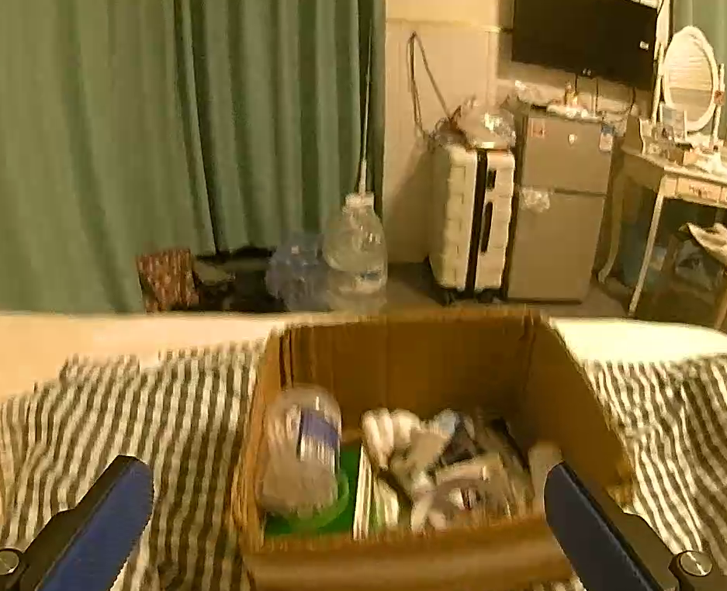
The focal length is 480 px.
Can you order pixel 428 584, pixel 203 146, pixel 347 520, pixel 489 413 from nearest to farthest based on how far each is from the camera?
pixel 428 584
pixel 347 520
pixel 489 413
pixel 203 146

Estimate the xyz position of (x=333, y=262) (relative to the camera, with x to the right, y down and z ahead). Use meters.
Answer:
(-0.112, -0.122, 1.772)

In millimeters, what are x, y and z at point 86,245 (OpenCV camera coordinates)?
(-825, -161, 1257)

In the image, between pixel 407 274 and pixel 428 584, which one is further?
pixel 407 274

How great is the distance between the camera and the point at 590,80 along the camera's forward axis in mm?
1851

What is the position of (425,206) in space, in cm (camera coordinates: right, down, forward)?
(28.8, -41.3, 218.7)

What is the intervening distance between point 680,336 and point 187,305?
160.9 centimetres

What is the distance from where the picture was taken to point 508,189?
1.732 m

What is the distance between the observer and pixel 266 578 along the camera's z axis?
265mm

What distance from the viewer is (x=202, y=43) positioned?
6.046 ft

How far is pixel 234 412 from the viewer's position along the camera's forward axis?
1.704 ft

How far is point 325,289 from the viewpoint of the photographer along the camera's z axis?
1822 mm

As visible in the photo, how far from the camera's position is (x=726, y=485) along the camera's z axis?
37.6 cm

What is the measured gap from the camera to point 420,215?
7.254 feet

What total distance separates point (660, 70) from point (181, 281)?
7.655 ft

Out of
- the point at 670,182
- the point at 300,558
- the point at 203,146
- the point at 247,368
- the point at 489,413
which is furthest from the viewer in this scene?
the point at 203,146

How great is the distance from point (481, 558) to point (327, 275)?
1569 millimetres

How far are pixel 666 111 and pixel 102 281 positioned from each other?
95.13 inches

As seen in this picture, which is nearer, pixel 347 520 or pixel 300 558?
pixel 300 558

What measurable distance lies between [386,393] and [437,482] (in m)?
0.114

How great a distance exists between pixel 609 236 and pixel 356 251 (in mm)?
1299

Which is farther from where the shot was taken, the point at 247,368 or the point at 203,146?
the point at 203,146

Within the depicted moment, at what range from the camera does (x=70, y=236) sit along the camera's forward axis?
1168 millimetres
